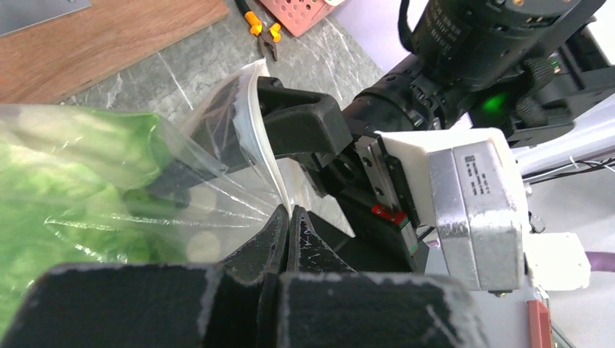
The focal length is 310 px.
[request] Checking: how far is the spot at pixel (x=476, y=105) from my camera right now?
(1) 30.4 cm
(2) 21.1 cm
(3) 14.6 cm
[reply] 2
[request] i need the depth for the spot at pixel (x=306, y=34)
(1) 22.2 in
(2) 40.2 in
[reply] 1
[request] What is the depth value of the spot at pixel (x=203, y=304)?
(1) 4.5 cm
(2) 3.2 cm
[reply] 2
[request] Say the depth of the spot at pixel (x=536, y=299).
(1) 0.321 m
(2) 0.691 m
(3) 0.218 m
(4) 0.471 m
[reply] 2
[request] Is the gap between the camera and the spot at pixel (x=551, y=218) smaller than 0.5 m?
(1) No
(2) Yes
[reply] 1
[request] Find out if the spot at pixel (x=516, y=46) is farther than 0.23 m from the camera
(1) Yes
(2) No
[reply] 2
